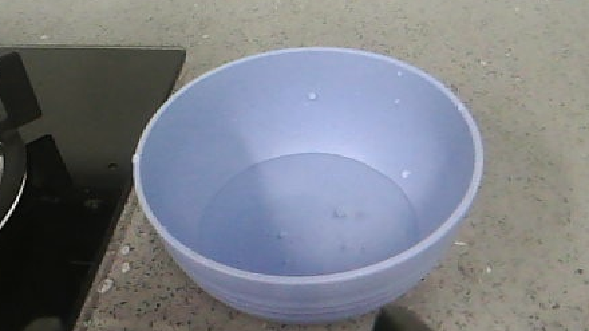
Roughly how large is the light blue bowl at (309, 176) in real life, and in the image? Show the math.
Physical size ≈ 13.8 cm
Edges: (135, 185), (478, 185)
Size in the image = 478 - 135 = 343 px
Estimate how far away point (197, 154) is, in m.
0.325
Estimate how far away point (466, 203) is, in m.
0.246
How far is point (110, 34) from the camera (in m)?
0.511
